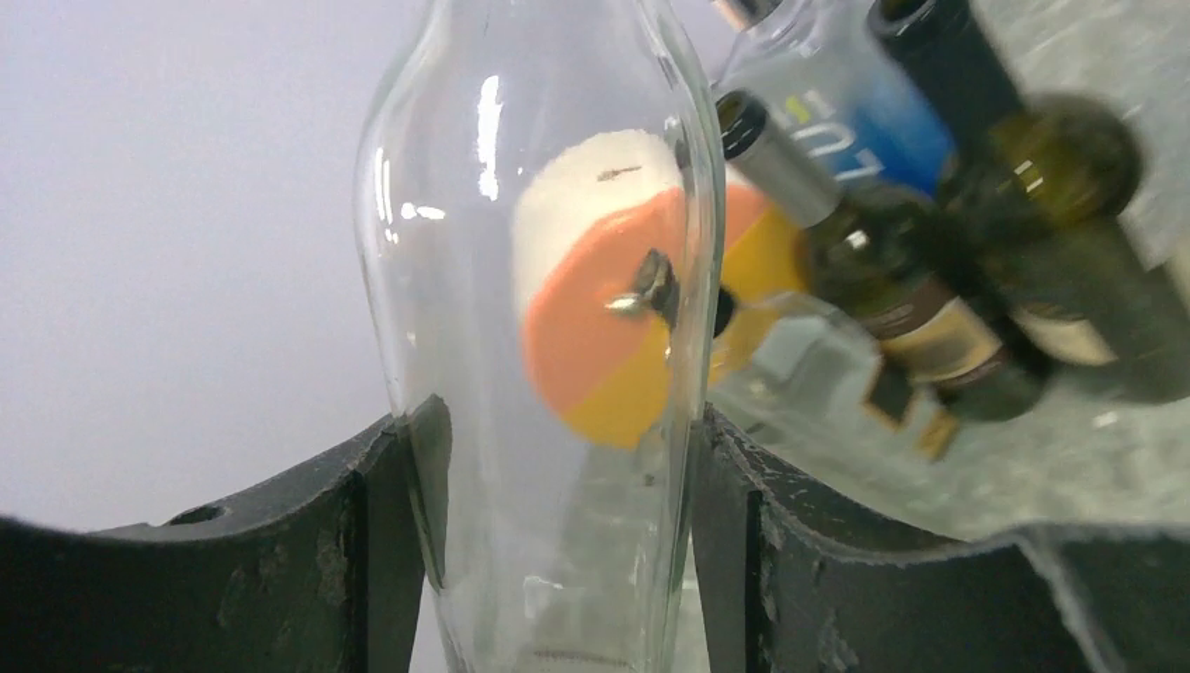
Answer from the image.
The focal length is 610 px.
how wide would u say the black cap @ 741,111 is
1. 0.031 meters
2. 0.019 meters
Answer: 2
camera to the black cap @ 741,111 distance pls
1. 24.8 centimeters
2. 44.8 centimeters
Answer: 1
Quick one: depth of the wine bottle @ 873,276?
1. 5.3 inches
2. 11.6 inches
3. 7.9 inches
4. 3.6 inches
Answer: 2
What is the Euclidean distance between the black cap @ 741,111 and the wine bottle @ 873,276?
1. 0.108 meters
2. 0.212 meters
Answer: 1
